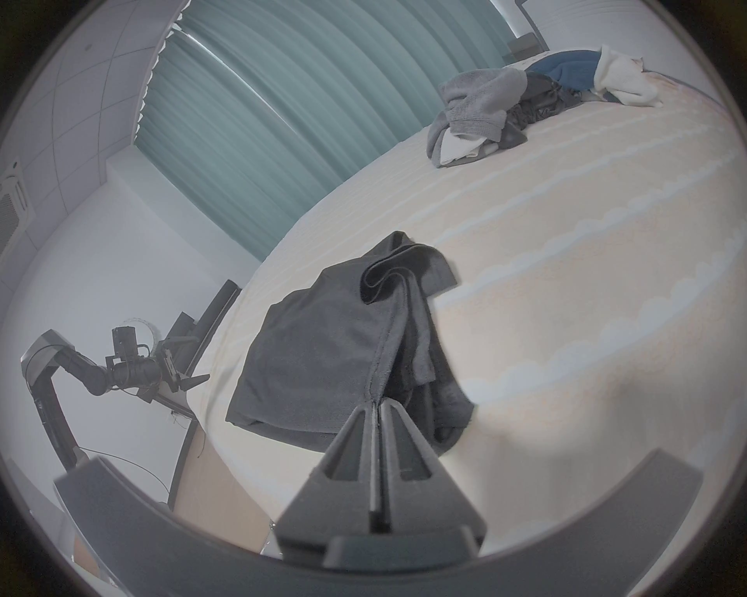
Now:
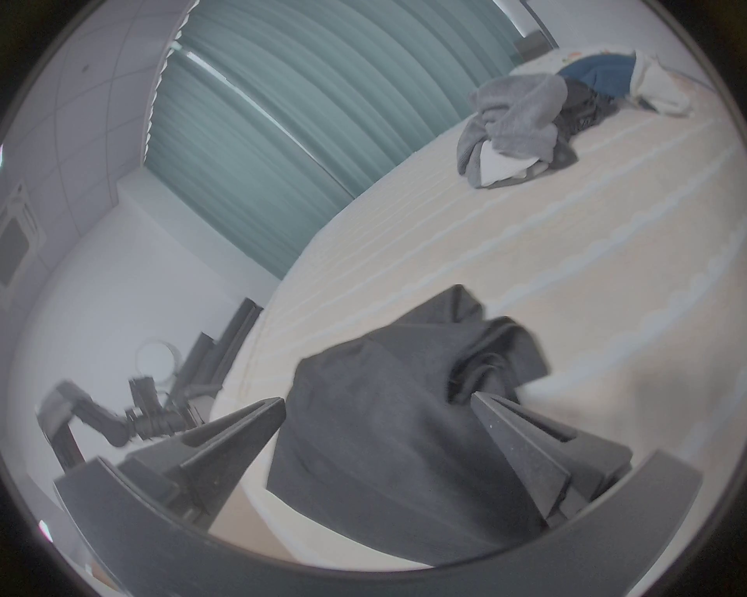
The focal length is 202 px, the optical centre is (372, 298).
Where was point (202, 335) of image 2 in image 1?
[183, 314]
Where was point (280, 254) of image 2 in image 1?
[265, 239]
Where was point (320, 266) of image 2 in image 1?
[300, 242]
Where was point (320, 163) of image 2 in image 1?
[310, 148]
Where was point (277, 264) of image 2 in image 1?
[261, 247]
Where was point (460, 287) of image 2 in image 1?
[401, 233]
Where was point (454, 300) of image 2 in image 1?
[394, 242]
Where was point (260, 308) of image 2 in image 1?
[241, 289]
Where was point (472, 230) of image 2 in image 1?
[424, 197]
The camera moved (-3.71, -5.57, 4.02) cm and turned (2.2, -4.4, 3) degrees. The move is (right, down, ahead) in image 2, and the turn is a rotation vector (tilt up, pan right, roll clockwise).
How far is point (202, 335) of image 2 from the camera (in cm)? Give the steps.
In image 1: (183, 314)
Lens distortion: too large to triangulate
Depth by eye ≈ 173.0 cm
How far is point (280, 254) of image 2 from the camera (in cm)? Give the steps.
In image 1: (265, 239)
Lens distortion: too large to triangulate
Depth by eye ≈ 224.4 cm
